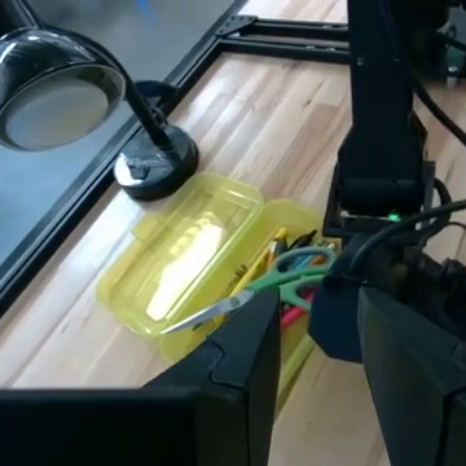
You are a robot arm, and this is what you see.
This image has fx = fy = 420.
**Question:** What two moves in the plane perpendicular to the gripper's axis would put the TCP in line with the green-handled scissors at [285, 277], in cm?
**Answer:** left: 1.3 cm, then down: 13.9 cm

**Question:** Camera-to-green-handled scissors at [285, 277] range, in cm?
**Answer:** approx. 45.0 cm

